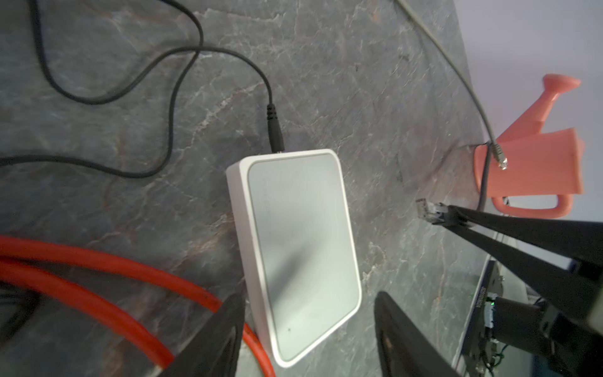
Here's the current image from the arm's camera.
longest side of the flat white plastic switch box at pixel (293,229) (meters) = 0.105
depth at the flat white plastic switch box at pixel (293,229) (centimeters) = 11.8
